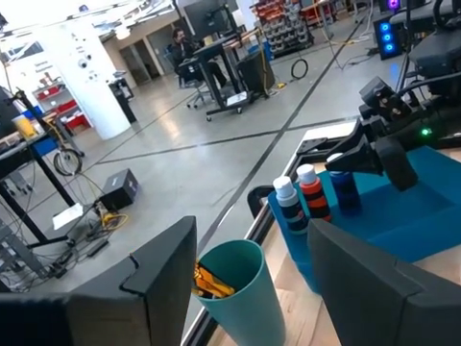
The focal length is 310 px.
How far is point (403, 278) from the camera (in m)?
0.064
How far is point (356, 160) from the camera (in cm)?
44.1
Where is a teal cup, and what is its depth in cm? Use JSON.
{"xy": [246, 312], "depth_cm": 30.7}
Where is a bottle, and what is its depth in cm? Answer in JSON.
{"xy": [293, 212], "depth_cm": 48.8}
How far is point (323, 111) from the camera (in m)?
3.168
